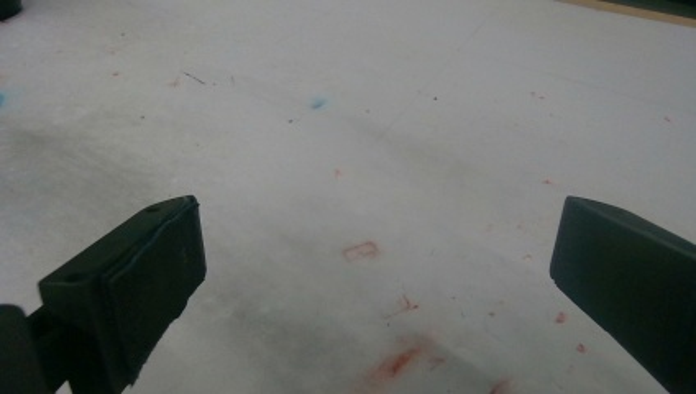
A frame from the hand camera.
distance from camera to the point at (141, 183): 17.0 cm
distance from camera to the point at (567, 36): 29.5 cm
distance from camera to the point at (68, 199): 16.2 cm
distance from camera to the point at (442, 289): 13.7 cm
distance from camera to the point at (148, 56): 25.0 cm
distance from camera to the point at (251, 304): 13.1 cm
